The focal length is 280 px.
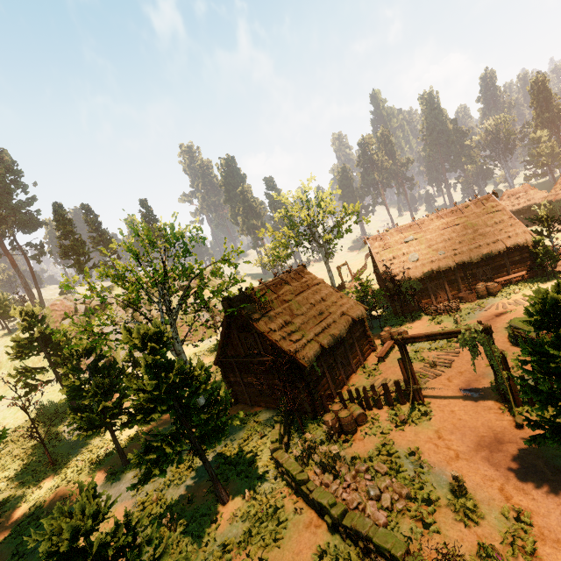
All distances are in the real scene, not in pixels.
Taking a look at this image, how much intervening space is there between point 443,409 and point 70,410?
2187 centimetres

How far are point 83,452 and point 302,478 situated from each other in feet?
70.1

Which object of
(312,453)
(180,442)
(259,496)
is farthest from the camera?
(312,453)

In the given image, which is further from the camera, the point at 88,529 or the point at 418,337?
the point at 418,337

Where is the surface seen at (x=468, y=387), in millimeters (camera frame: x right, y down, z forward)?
(9437, 5345, 14078)

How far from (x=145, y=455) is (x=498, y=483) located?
12.1 meters

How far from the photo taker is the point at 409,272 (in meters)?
26.1

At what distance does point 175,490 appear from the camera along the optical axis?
47.2ft

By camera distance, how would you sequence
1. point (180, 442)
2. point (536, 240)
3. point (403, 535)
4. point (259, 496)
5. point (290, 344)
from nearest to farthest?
point (403, 535) → point (180, 442) → point (259, 496) → point (290, 344) → point (536, 240)

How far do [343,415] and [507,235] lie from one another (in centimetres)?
2224

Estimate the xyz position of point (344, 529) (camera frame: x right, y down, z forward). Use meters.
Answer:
(2.06, 7.95, 8.97)

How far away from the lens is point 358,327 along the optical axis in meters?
20.8

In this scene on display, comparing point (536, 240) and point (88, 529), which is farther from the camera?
point (536, 240)

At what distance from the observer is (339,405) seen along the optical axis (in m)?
14.5

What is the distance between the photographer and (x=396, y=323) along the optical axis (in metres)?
25.2

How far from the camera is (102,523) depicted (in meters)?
14.4

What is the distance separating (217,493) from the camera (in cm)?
1234

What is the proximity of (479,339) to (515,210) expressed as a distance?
150 ft

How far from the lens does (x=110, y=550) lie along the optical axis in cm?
557

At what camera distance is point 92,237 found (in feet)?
181

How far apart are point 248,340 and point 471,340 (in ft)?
40.4

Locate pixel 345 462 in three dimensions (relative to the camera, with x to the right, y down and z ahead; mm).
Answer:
(2816, 7842, 12094)
